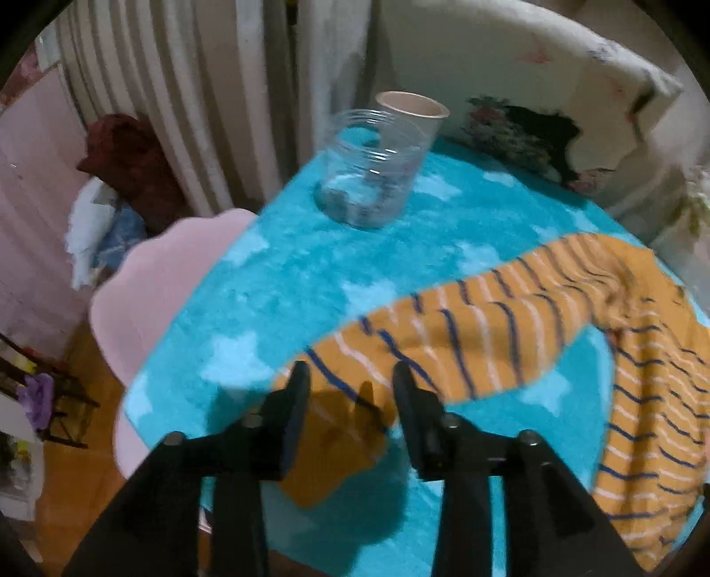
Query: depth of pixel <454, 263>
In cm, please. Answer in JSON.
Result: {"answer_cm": 22.5}
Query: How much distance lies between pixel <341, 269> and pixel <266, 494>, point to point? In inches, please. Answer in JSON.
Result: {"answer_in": 7.0}
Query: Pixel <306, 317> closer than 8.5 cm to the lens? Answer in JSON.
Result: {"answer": false}
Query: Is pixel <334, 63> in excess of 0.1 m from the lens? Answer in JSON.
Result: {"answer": true}
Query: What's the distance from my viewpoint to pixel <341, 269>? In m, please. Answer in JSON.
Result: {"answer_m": 0.221}
